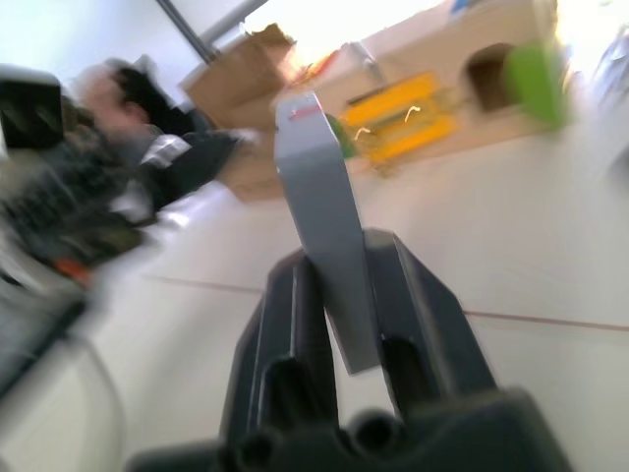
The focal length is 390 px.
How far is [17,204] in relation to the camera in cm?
21.2

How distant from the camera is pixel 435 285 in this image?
73mm

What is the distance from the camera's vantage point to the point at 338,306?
9.2 cm

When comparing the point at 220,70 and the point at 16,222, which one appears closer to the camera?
the point at 16,222

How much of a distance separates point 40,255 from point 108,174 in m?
0.067

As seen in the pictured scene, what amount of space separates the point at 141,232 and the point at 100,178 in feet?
0.139

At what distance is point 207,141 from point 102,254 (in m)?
0.097

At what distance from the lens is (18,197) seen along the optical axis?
0.211 metres

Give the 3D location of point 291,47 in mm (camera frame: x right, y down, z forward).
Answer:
(-43, -336, 697)

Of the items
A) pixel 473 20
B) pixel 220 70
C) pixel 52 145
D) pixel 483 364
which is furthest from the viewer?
pixel 220 70

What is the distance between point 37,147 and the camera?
7.65 inches

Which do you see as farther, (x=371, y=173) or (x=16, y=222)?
(x=371, y=173)

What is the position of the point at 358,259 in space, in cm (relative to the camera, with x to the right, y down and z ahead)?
(1.0, 0.6, 8.9)

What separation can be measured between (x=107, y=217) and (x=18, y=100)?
7.3 cm

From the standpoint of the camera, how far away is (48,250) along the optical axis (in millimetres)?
226

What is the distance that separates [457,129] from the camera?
1.518 ft

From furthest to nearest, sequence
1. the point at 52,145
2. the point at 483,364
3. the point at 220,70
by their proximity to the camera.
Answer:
the point at 220,70, the point at 52,145, the point at 483,364

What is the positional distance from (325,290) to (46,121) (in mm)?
181

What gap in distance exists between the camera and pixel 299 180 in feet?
0.276

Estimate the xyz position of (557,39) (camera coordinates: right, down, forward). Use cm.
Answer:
(24.0, -19.1, 37.7)

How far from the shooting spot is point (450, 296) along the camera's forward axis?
7.1 centimetres

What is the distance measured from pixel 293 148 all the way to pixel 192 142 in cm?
17.2

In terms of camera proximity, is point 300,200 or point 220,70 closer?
point 300,200
